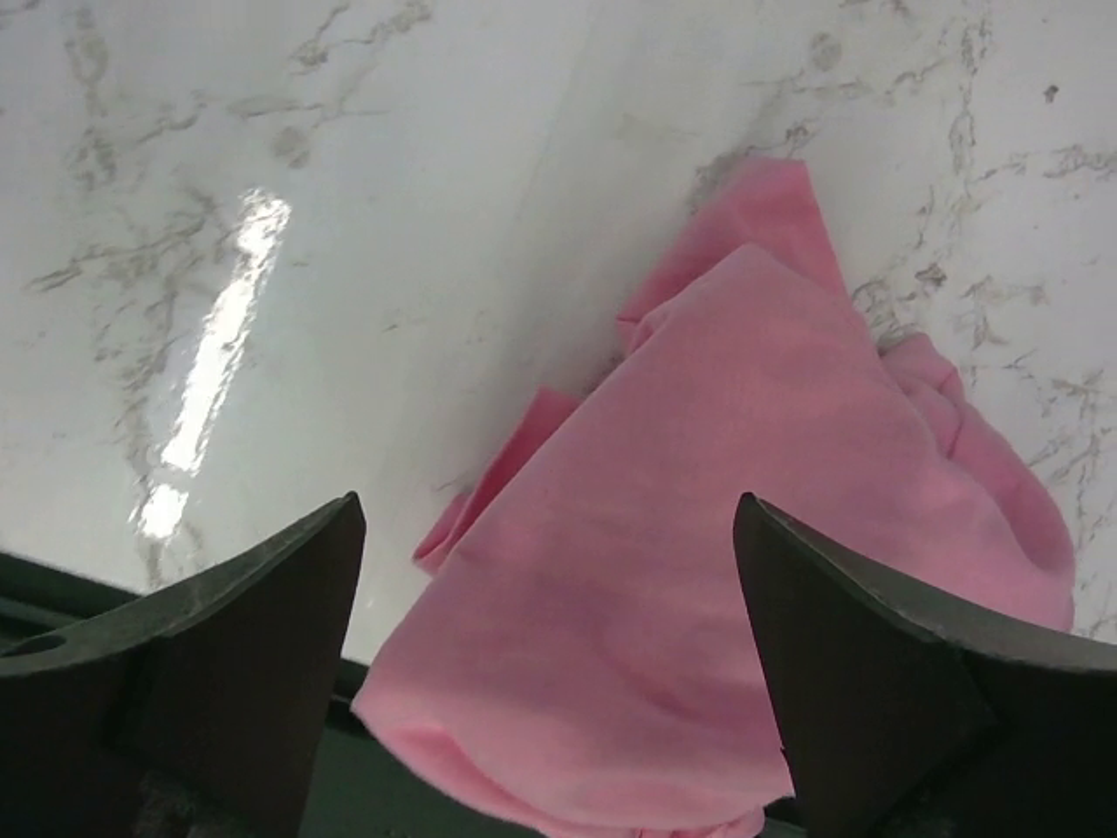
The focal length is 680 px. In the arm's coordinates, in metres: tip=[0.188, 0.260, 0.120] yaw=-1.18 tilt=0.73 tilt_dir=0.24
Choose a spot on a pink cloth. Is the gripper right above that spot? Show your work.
Pink cloth: at (568, 681)
Where the gripper would land: (524, 465)
Offset right in the picture ≈ 0.009 m
Offset up in the picture ≈ -0.055 m
Picture right, in the arm's axes = (cos(yaw), sin(yaw)) = (cos(-1.18), sin(-1.18)) = (0.381, -0.925)
Picture up, in the arm's axes = (-sin(yaw), cos(yaw)) = (0.925, 0.381)
Move = offset right × picture right + offset up × picture up = 0.009 × (0.381, -0.925) + (-0.055) × (0.925, 0.381) = (-0.047, -0.029) m
Target = tip + move = (0.188, 0.260) + (-0.047, -0.029) = (0.141, 0.231) m
Length of the move = √((-0.047)² + (-0.029)²) = 0.055 m
Lined up (within 0.02 m)? 0.055 ≥ 0.02, so no
